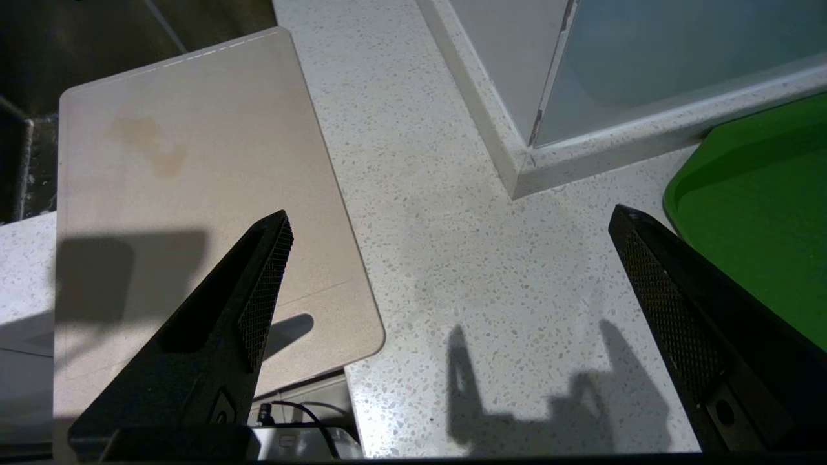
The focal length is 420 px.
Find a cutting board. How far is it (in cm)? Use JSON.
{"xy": [194, 194], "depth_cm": 38.2}
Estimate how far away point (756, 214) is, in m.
0.34
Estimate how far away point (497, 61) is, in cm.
34.0
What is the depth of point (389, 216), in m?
0.36
